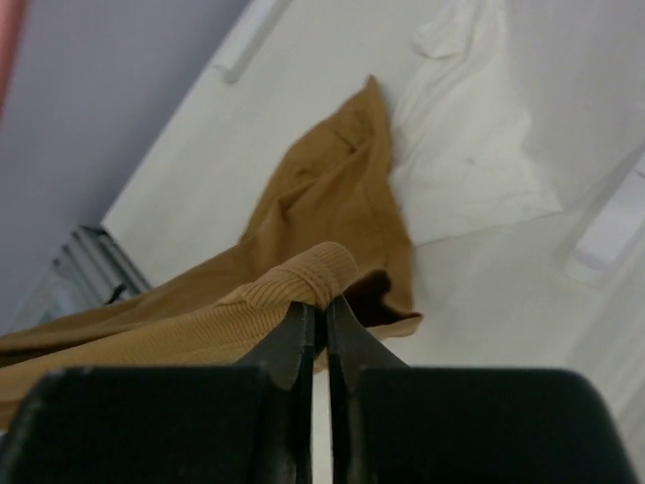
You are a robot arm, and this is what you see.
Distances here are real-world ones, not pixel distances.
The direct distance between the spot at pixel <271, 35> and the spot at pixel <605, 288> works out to 53.1cm.
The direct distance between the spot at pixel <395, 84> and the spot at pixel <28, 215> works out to 57.8cm.
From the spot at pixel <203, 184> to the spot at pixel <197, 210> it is 3.9cm.
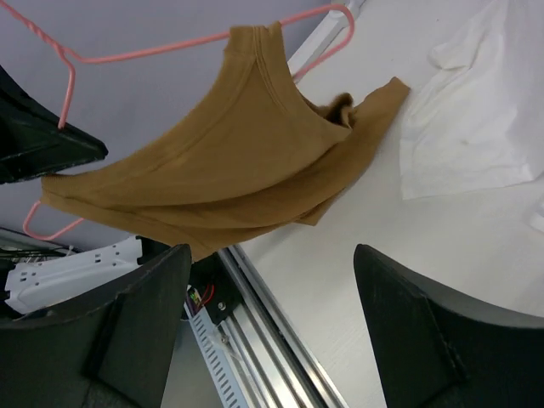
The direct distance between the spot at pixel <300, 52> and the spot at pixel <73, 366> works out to 77.7cm.
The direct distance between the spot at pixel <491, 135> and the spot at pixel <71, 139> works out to 47.8cm.
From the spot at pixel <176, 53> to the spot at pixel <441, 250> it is 60.4cm.
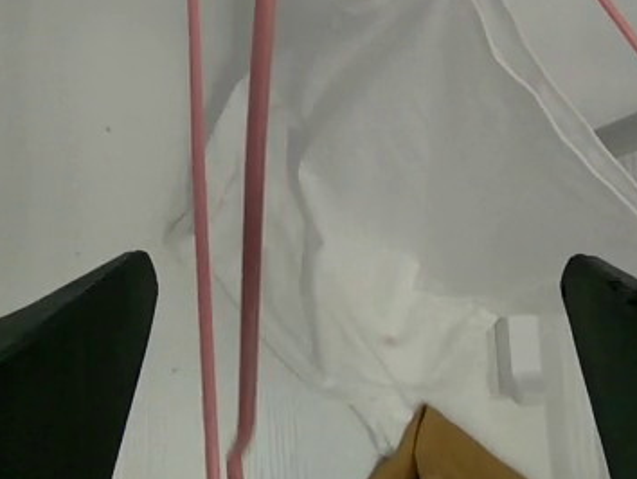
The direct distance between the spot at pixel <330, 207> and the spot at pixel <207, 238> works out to 9.5cm.
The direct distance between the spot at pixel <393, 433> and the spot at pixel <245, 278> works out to 16.7cm.
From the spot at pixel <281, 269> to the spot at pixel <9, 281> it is 18.6cm.
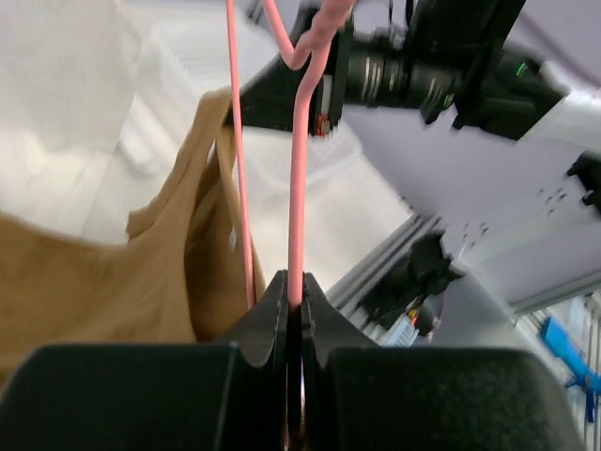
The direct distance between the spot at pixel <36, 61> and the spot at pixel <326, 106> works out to 36.3cm.
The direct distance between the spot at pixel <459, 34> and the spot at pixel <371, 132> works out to 66.8cm.
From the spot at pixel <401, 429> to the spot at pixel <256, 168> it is 67.2cm.
